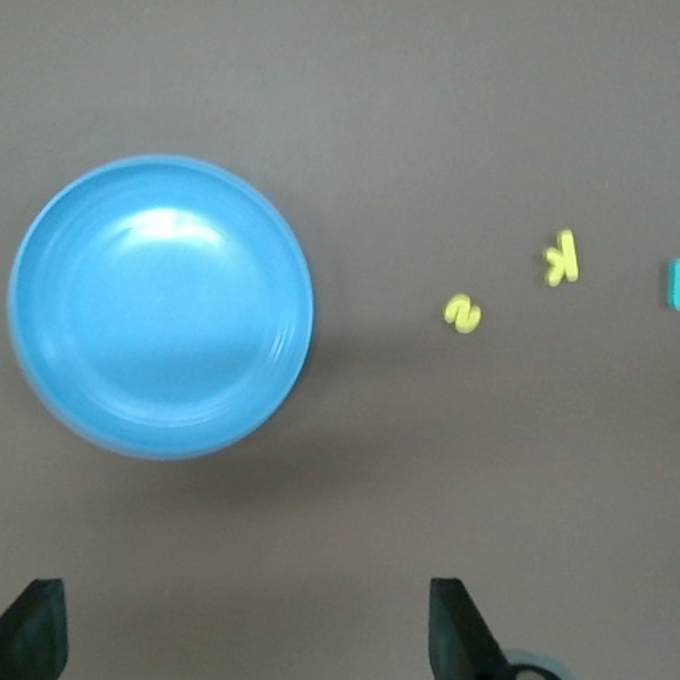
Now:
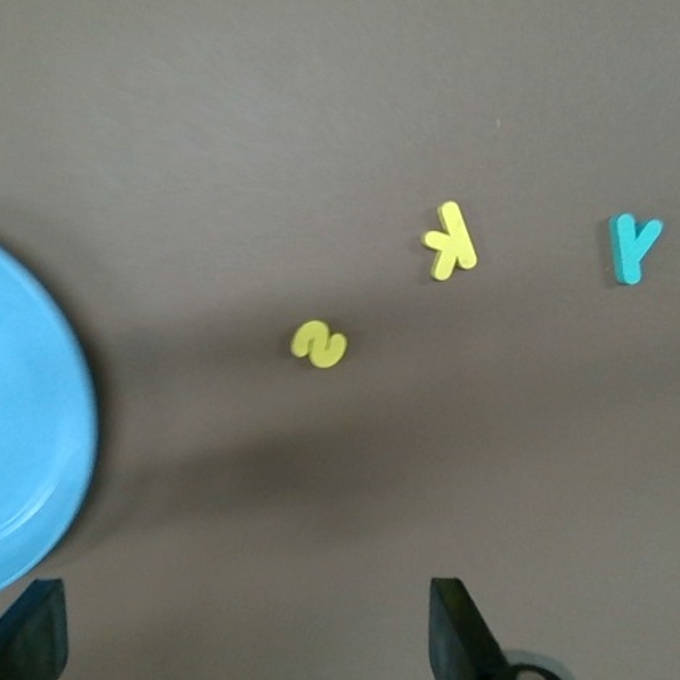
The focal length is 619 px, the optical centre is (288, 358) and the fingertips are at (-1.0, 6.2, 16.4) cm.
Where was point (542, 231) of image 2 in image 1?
[624, 262]
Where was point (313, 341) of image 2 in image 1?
[459, 309]
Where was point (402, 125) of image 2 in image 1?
[544, 172]
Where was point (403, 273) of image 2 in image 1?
[527, 275]
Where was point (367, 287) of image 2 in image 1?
[500, 281]
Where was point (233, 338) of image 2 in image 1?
[405, 300]
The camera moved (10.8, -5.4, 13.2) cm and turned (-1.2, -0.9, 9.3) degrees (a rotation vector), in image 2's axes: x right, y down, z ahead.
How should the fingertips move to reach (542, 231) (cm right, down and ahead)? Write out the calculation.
Same point in image 1: (624, 262)
Lens distortion: small
Corrected for the turn = (624, 262) rotated by (1.2, 0.9, -9.3) degrees = (617, 193)
Disparity in x = 617 - 542 = 75 px
Pixels from centre = 617 - 288 = 329 px
Depth = (focal length × move right - pixels from centre × move ahead) / disparity = (619 × 10.8 - 329 × 13.2) / 75 = (6685.2 - 4342.8) / 75 = 2342.4 / 75 = 31.2 cm
Right of the camera = (x - centre x) × depth / focal length = (542 - 288) × 31.2 / 619 = 12.8 cm
Down from the camera = (y - centre y) × depth / focal length = (231 - 358) × 31.2 / 619 = -6.4 cm
Offset = (right, down, depth) - fingertips = (12.8, -6.4, 31.2) - (-1.0, 6.2, 16.4) = (13.8, -12.6, 14.8) cm
Between the fingers? no
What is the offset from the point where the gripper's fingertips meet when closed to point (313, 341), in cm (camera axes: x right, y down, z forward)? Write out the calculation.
Same point in image 1: (459, 309)
Lens distortion: small
Corrected for the turn = (459, 309) rotated by (1.2, 0.9, -9.3) degrees = (459, 268)
Disparity in x = 459 - 313 = 146 px
Pixels from centre = 459 - 288 = 171 px
Depth = (focal length × move right - pixels from centre × move ahead) / disparity = (619 × 10.8 - 171 × 13.2) / 146 = (6685.2 - 2257.2) / 146 = 4428 / 146 = 30.3 cm
Right of the camera = (x - centre x) × depth / focal length = (313 - 288) × 30.3 / 619 = 1.2 cm
Down from the camera = (y - centre y) × depth / focal length = (341 - 358) × 30.3 / 619 = -0.8 cm
Offset = (right, down, depth) - fingertips = (1.2, -0.8, 30.3) - (-1.0, 6.2, 16.4) = (2.2, -7.0, 13.9) cm
Between the fingers? no
